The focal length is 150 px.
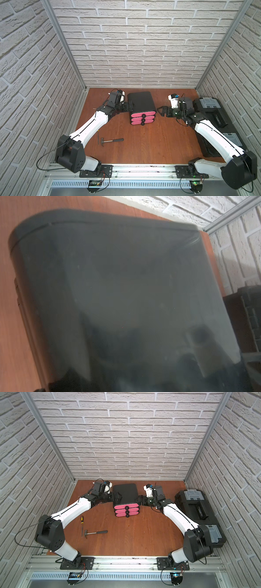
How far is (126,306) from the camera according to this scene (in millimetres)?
101

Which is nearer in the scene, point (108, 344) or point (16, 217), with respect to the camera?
point (108, 344)

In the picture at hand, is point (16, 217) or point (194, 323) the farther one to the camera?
point (16, 217)

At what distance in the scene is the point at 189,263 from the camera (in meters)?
0.164

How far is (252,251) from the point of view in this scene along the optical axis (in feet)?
2.011

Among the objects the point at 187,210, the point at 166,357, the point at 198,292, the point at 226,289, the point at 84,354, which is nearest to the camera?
the point at 84,354

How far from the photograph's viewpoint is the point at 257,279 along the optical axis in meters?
0.603

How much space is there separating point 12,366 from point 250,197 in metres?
0.827

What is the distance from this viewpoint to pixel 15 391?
0.572 ft

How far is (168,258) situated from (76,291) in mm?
96

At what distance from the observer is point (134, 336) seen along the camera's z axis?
96 mm

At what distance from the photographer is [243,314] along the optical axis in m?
0.472

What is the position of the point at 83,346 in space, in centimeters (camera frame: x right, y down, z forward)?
(-2.5, 2.6, 7.4)

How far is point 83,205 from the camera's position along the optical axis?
1.126 feet

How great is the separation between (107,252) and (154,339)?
0.221ft

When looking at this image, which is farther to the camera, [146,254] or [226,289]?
[226,289]

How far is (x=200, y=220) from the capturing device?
661 mm

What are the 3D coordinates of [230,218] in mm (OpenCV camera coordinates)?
(390, -275, 651)

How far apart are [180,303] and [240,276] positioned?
64.4 centimetres

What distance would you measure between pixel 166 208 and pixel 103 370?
1.894 feet

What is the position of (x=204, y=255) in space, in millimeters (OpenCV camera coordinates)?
(86, -41, 187)

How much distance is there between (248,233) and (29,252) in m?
0.764

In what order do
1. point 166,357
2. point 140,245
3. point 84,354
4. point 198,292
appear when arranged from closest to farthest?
point 84,354 < point 166,357 < point 140,245 < point 198,292
